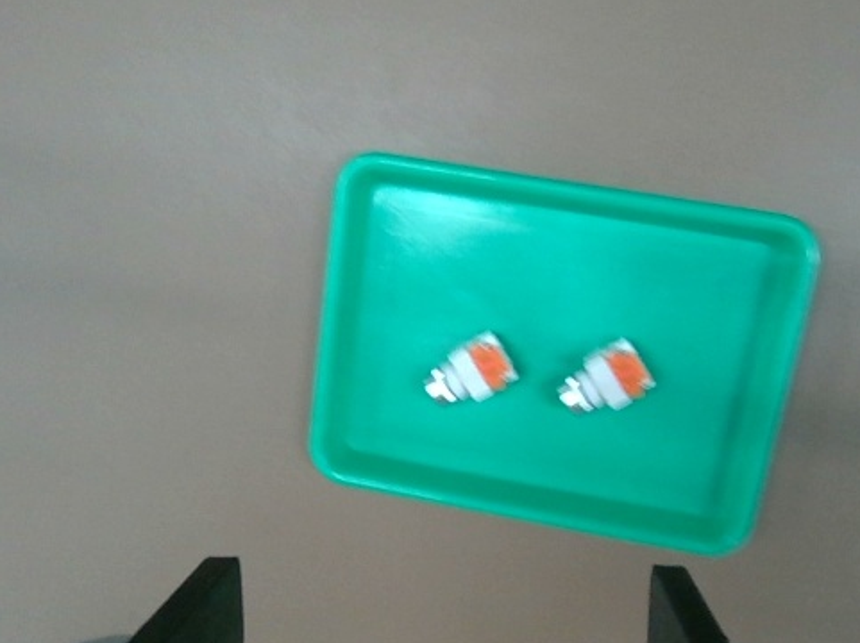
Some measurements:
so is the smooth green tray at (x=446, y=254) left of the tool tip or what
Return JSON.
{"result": true}
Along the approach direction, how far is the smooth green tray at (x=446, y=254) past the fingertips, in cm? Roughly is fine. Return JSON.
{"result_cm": 37}
